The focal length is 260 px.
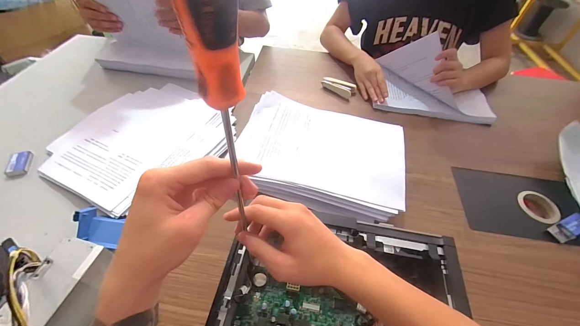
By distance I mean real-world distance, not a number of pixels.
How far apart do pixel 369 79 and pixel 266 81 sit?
0.925 ft

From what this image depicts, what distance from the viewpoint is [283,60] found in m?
0.833

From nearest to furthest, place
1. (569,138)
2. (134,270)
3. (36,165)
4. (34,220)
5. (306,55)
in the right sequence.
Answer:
(134,270), (34,220), (36,165), (569,138), (306,55)

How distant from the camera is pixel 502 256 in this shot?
44.3cm

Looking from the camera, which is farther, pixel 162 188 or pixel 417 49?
pixel 417 49

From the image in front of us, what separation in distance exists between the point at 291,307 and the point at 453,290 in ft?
0.687

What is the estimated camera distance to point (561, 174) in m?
0.553

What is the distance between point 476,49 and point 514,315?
2.622ft

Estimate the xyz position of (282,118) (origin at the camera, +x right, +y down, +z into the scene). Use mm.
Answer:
(-17, -94, 555)

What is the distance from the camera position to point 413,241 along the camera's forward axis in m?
0.351

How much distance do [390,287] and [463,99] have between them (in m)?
0.666

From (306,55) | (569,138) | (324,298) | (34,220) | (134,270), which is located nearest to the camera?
(134,270)

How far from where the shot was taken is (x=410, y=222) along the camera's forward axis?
1.525 ft

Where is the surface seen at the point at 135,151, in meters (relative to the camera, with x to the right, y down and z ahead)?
(-0.317, -0.023, 0.533)

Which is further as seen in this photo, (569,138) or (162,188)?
(569,138)

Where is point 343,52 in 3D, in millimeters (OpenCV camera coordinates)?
(165, -342, 805)

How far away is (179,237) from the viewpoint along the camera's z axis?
0.631 feet

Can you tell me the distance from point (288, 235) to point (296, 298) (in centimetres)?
16.6

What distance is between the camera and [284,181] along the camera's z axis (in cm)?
46.3

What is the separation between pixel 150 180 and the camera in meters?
0.197

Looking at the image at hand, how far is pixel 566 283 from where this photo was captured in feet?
1.365

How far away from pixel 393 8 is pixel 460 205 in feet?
2.540
